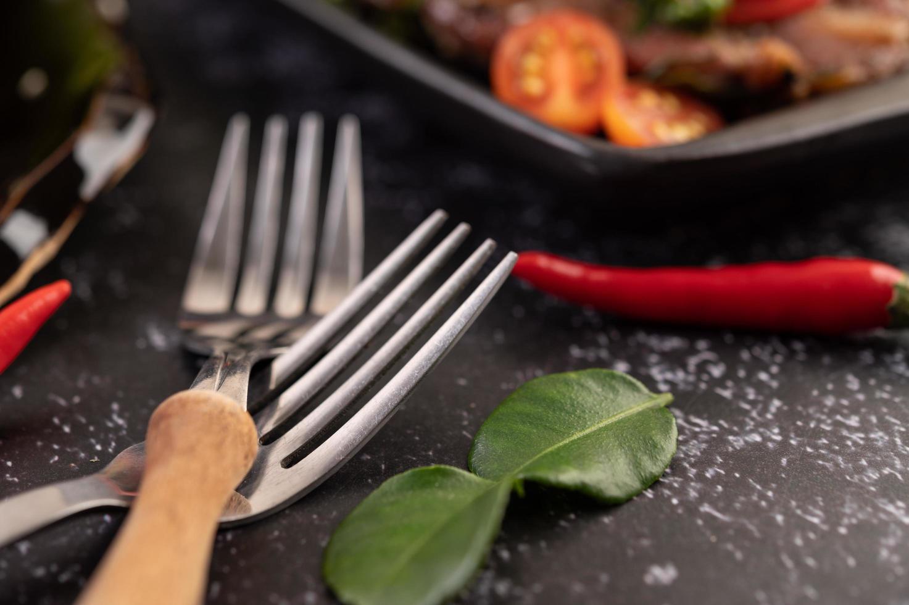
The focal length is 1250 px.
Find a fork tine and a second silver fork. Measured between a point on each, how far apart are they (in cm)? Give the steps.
Fork tine: at (376, 407), depth ≈ 17.2 cm
Second silver fork: at (223, 244), depth ≈ 22.4 cm
Offset in the image plane ≈ 4.0 cm
Depth offset = 22.4 − 17.2 = 5.2 cm
Distance = √(offset in the image plane² + depth offset²) = √(4.0² + 5.2²) = 6.6 cm
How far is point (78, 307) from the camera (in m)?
0.219
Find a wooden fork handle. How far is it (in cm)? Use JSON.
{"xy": [176, 503], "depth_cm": 15.0}
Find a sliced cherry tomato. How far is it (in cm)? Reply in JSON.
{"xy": [558, 68], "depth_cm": 26.6}
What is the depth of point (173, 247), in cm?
24.1
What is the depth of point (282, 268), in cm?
21.9
